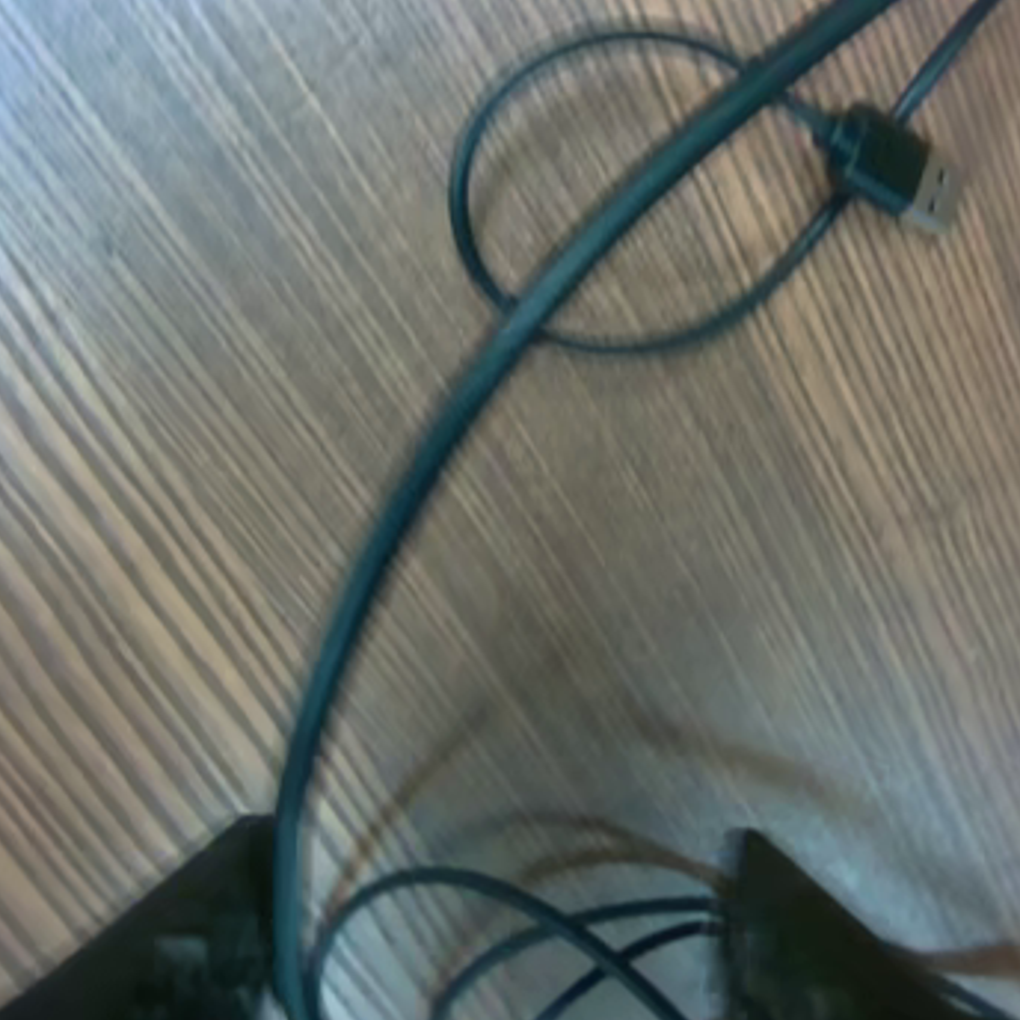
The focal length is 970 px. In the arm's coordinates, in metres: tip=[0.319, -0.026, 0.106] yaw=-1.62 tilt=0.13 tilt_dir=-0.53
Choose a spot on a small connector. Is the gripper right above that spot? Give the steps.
Small connector: at (888, 164)
Going straight down, the gripper lands at: (474, 504)
Gap right in the image ~ 0.080 m
Gap up in the image ~ 0.070 m
Image right, in the arm's axes = (cos(yaw), sin(yaw)) = (cos(-1.62), sin(-1.62)) = (-0.049, -0.999)
Image up, in the arm's axes = (-sin(yaw), cos(yaw)) = (0.999, -0.049)
Move = gap right * image right + gap up * image up = 0.080 * (-0.049, -0.999) + 0.070 * (0.999, -0.049) = (0.066, -0.083) m
Goal = tip + move = (0.319, -0.026) + (0.066, -0.083) = (0.385, -0.109) m
Distance to move = sqrt(0.066**2 + (-0.083)**2) = 0.106 m
Lined up (within 0.02 m)? 0.106 >= 0.02, so no
